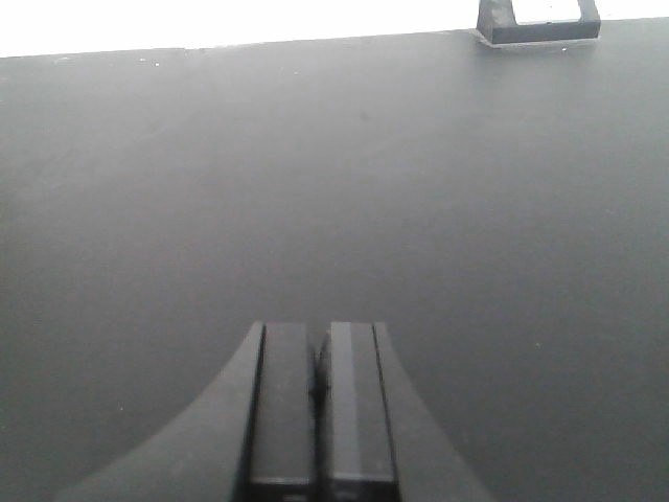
**depth of the surface at <252, 332>**
The surface at <252, 332> sits about 11.3 cm away.

**Q: distance between the surface at <143, 382> and the surface at <600, 43>?**
Around 74.2 cm, point to point.

**Compare the depth of the surface at <400, 116> and the surface at <143, 382>; which is closer to the camera?**
The nearer one is the surface at <143, 382>.

**How far away does the surface at <152, 164> sit from the point where this was shot?**
Estimated at 49.4 cm.

**Which one is more in the foreground, the surface at <600, 43> or the surface at <264, 151>?**
The surface at <264, 151> is in front.

**How much distance separates the camera from the surface at <429, 58>?**
Its depth is about 71.7 cm.

